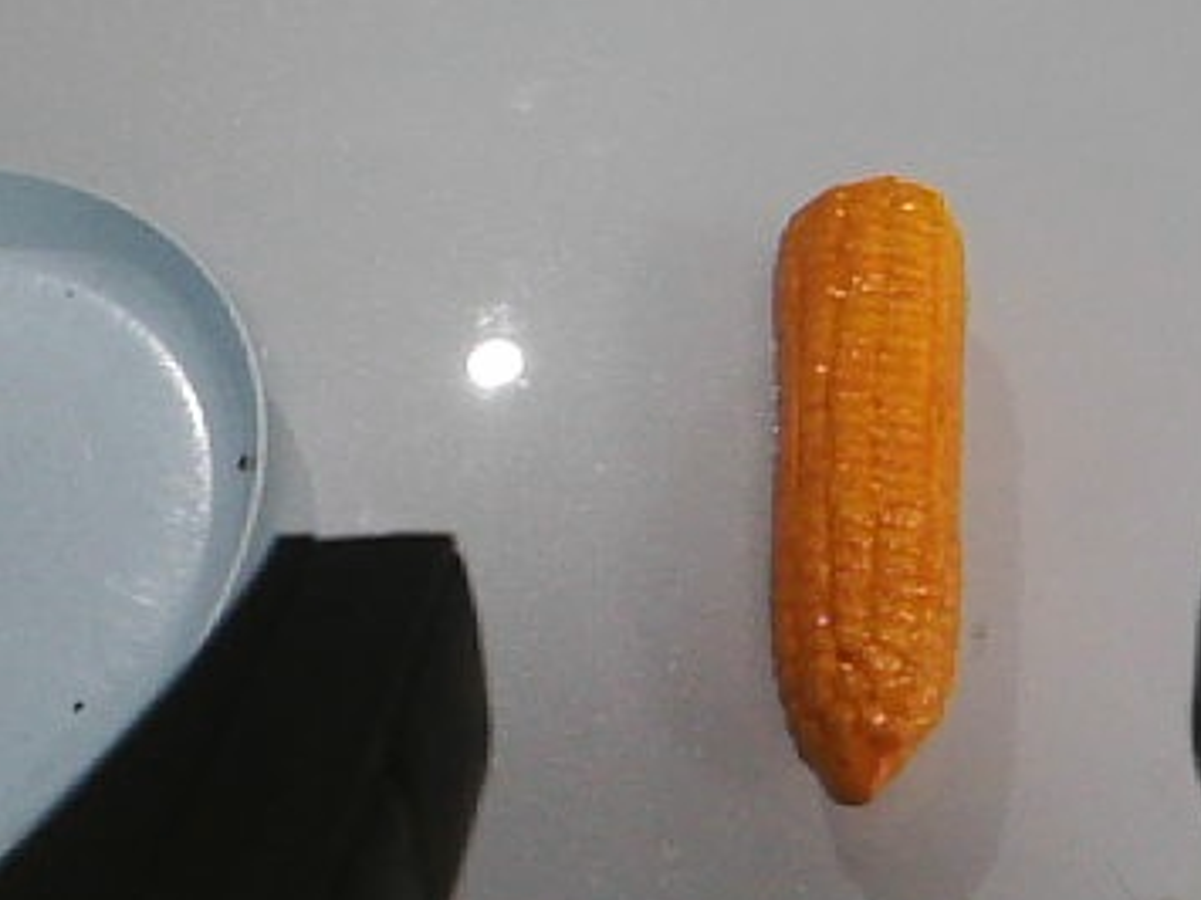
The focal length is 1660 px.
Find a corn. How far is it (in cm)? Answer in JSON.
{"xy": [871, 262], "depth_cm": 36.2}
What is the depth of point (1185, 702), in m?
0.348
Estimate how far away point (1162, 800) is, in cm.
33.7
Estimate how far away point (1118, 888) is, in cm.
32.8
